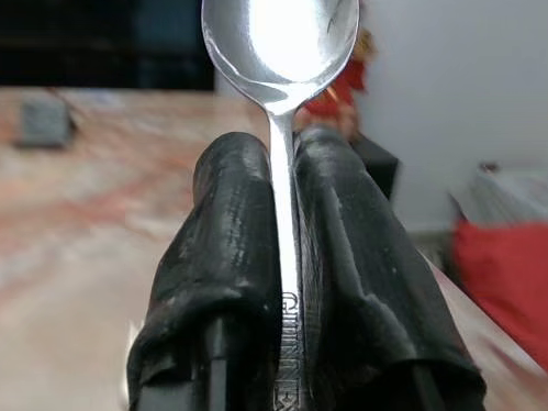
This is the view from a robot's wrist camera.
1. Find out if the spot at [51, 278] is farther than 0.59 m from the camera
Answer yes or no.
No.
2. What's the camera's distance to the spoon at [281, 19]?
Looking through the camera, the spoon at [281, 19] is about 0.112 m away.
3. Depth of the spot at [299, 63] from the viewer?
The photo places the spot at [299, 63] at a depth of 0.110 m.
